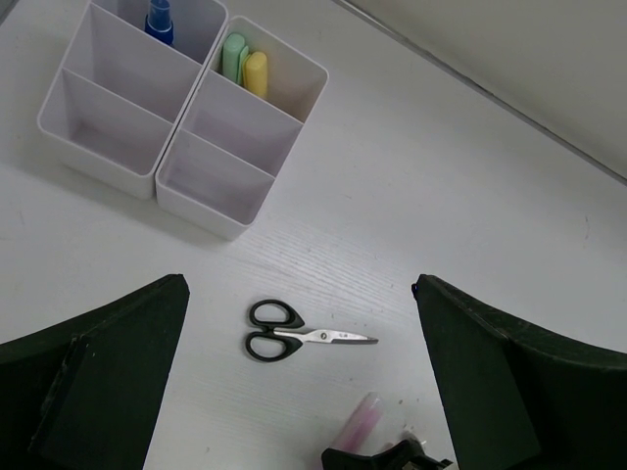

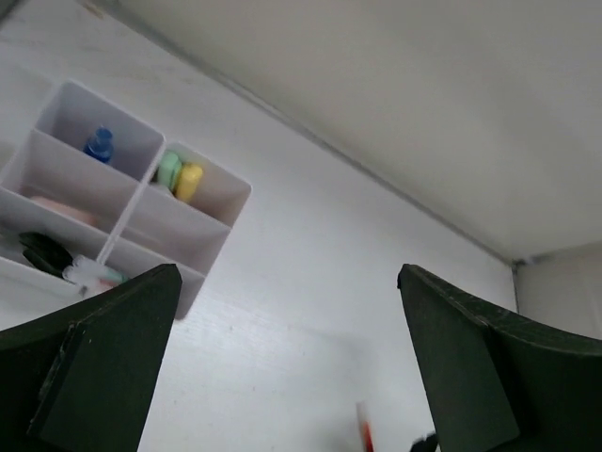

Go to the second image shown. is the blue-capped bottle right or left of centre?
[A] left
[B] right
[A]
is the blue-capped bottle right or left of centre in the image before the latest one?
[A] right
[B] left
[B]
